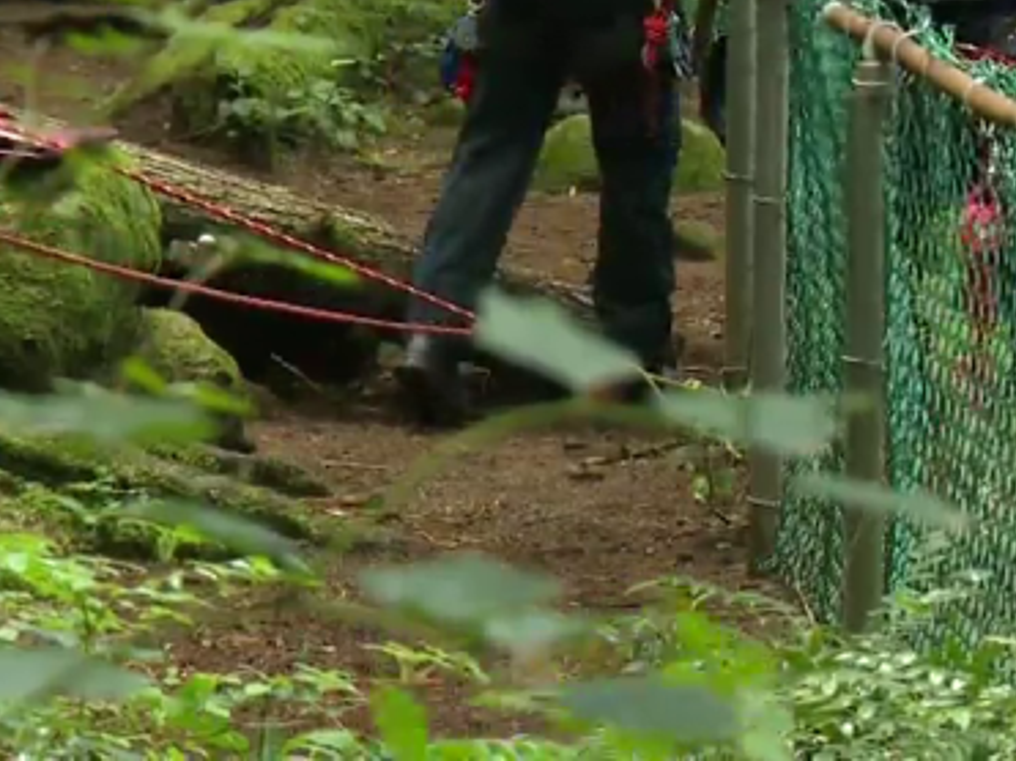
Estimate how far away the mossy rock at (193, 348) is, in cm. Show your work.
Opposite edges: (142, 357), (233, 357)
Physical size ≈ 22.1 cm
Size in pixels = 233 - 142 = 91 px
Focal length ≈ 6420 px
Depth = focal length · physical size / size in pixels = 6420 · 22.1 / 91 = 1559.1 cm
